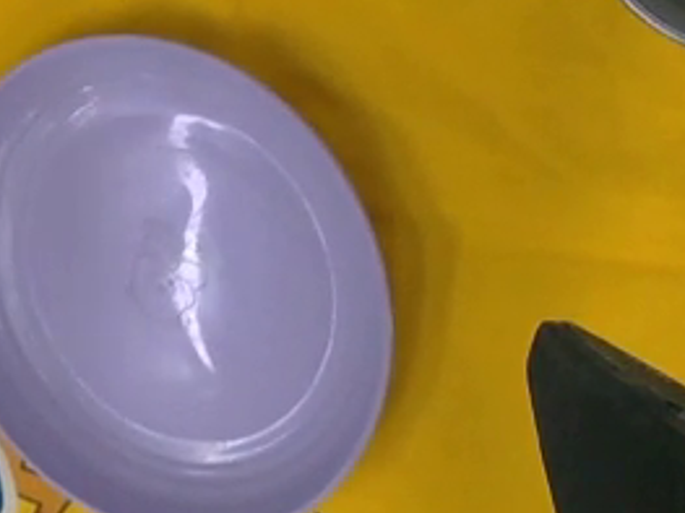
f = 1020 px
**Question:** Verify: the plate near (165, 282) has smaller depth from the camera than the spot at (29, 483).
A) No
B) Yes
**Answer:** B

